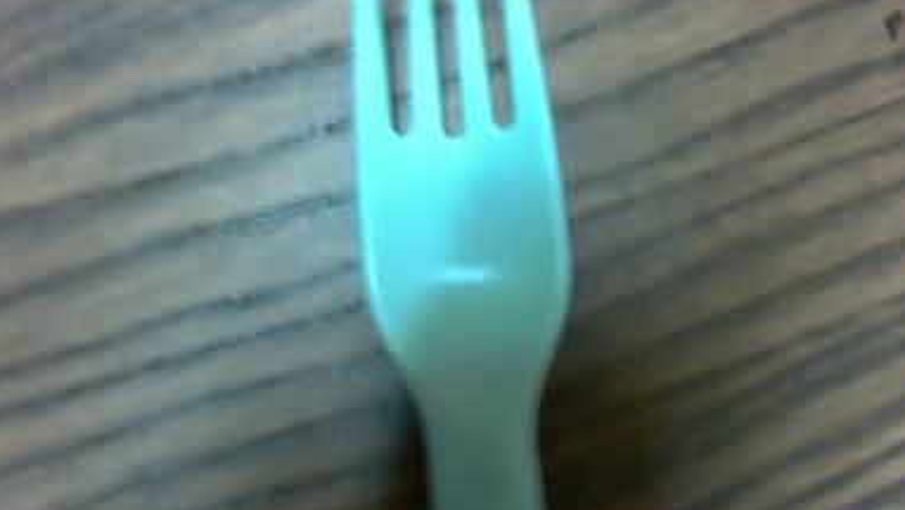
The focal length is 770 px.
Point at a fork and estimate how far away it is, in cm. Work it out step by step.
Pixel: (460, 190)
Opposite edges: (385, 339), (564, 319)
Span in pixels = sqrt((564 - 385)**2 + (339 - 319)**2) = 180 px
Physical span ~ 2.3 cm
Distance = focal length * physical span / span in pixels = 770 * 2.3 / 180 = 9.8 cm
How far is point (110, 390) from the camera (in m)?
0.097
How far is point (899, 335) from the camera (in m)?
0.101
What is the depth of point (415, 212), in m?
0.097
